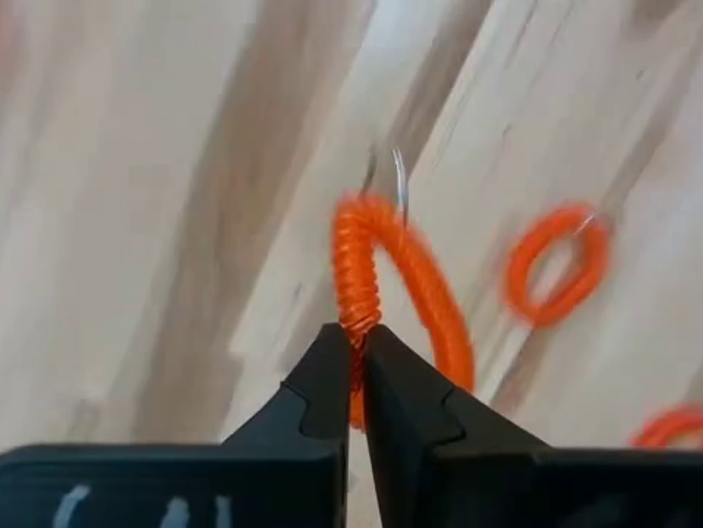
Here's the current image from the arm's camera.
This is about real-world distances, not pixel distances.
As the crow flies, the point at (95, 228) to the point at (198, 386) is 8.2 centimeters.
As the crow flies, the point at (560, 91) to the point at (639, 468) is 19.3 centimeters.
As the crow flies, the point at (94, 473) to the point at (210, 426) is 19.8 centimeters.
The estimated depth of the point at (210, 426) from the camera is 21.5 centimeters.
